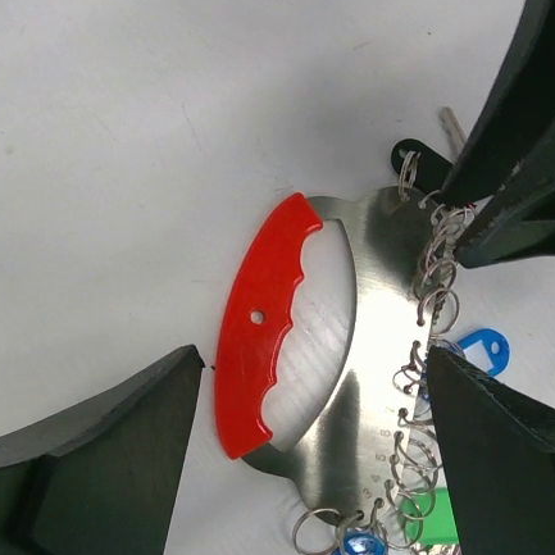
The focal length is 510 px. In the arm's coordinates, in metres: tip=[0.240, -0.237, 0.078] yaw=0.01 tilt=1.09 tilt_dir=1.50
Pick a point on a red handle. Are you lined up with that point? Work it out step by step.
Red handle: at (258, 323)
Spot straight below the gripper: (289, 371)
Error right in the picture ≈ -0.014 m
Error up in the picture ≈ 0.019 m
Picture right, in the arm's axes = (cos(yaw), sin(yaw)) = (cos(0.01), sin(0.01)) = (1.000, 0.010)
Picture up, in the arm's axes = (-sin(yaw), cos(yaw)) = (-0.010, 1.000)
Move = error right · picture right + error up · picture up = -0.014 · (1.000, 0.010) + 0.019 · (-0.010, 1.000) = (-0.014, 0.019) m
New position = tip + move = (0.240, -0.237) + (-0.014, 0.019) = (0.226, -0.218) m
Distance to move = √((-0.014)² + 0.019²) = 0.024 m
Lined up (within 0.02 m)? 0.024 ≥ 0.02, so no
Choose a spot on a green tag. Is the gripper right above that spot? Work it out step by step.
Green tag: at (440, 526)
Spot straight below the gripper: (289, 371)
Error right in the picture ≈ 0.063 m
Error up in the picture ≈ -0.065 m
Picture right, in the arm's axes = (cos(yaw), sin(yaw)) = (cos(0.01), sin(0.01)) = (1.000, 0.010)
Picture up, in the arm's axes = (-sin(yaw), cos(yaw)) = (-0.010, 1.000)
Move = error right · picture right + error up · picture up = 0.063 · (1.000, 0.010) + (-0.065) · (-0.010, 1.000) = (0.064, -0.064) m
New position = tip + move = (0.240, -0.237) + (0.064, -0.064) = (0.304, -0.301) m
Distance to move = √(0.064² + (-0.064)²) = 0.091 m
Lined up (within 0.02 m)? 0.091 ≥ 0.02, so no
